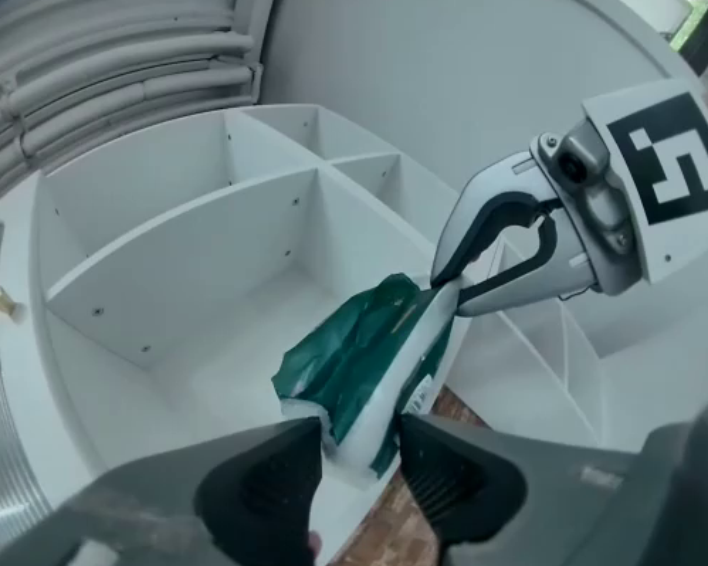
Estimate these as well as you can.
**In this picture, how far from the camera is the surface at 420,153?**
0.75 m

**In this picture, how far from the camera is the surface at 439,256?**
0.15 m

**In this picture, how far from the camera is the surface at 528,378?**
0.28 m

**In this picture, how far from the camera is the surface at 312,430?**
0.08 m

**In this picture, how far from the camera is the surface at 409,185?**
0.52 m

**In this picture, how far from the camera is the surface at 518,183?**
0.11 m

